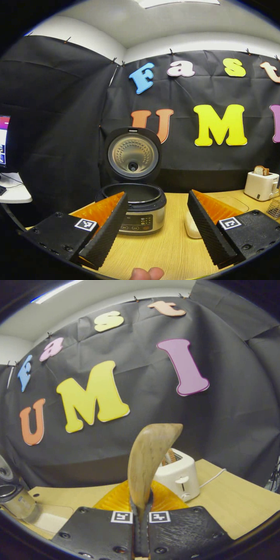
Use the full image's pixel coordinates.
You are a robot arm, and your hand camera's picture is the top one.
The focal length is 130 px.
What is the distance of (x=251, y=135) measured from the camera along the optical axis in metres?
0.501

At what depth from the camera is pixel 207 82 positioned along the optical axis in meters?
0.672

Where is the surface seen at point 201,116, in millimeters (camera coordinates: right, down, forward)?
(373, -168, 676)

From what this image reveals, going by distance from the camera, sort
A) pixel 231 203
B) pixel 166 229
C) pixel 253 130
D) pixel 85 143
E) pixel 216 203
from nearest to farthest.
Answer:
pixel 216 203 → pixel 166 229 → pixel 231 203 → pixel 253 130 → pixel 85 143

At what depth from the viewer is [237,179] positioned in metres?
0.545

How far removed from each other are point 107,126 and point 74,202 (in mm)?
757

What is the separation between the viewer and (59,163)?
0.744 meters

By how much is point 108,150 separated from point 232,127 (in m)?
0.680

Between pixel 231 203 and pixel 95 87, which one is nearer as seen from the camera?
pixel 231 203

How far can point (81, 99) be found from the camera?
2.868ft

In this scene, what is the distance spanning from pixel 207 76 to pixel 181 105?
34.0cm

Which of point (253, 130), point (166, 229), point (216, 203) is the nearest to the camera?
point (216, 203)

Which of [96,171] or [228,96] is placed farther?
[96,171]

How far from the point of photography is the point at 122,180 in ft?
1.528

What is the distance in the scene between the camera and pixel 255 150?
1.589ft

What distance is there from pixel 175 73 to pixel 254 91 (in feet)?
2.051

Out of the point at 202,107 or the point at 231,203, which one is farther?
the point at 202,107

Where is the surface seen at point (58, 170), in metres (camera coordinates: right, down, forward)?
(-0.606, 0.245, 0.730)

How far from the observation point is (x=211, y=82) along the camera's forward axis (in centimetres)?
65.7

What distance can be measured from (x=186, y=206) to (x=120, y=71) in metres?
1.402

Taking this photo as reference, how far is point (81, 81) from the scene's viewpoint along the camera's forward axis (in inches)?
33.08

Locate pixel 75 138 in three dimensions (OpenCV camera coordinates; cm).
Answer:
(-49.3, -1.3, 84.8)

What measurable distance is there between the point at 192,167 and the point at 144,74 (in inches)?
36.93
